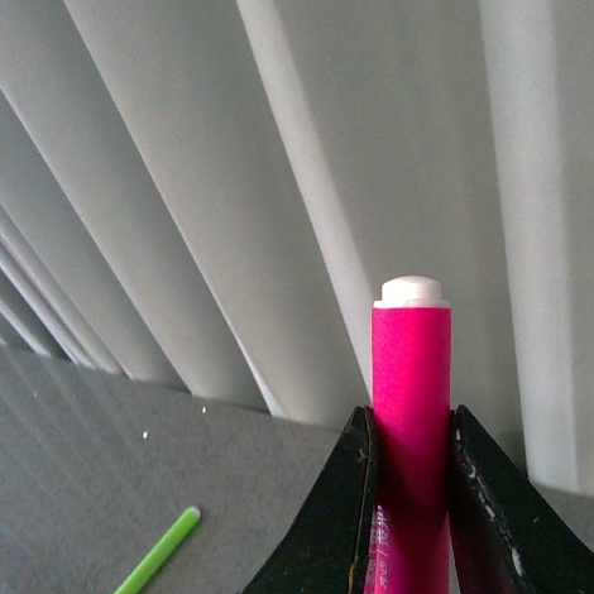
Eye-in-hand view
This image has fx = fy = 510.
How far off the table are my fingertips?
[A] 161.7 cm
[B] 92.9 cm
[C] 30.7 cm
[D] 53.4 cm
[C]
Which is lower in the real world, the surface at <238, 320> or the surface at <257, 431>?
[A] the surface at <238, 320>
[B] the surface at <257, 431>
[B]
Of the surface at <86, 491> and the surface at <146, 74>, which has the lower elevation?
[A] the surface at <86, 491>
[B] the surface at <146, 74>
[A]
